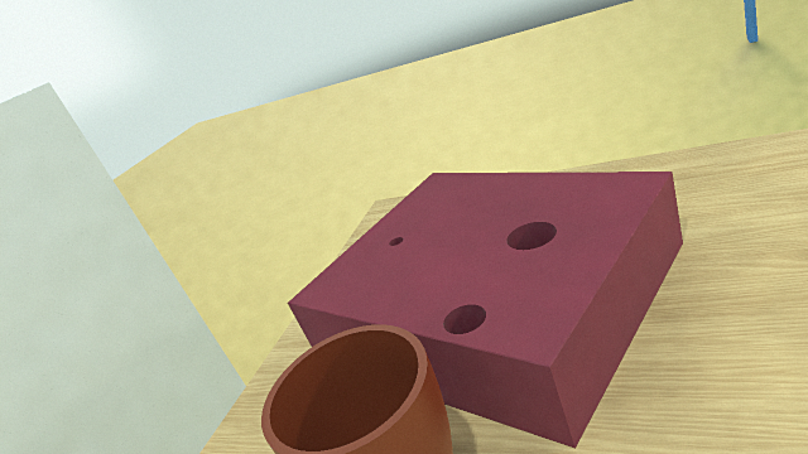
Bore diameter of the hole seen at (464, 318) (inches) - 0.9 inches
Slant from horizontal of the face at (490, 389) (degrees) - 90°
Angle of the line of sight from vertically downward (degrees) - 64°
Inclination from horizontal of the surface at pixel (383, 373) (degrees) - 85°
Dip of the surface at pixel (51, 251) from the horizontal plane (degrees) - 90°
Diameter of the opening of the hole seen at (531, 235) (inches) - 1.1 inches
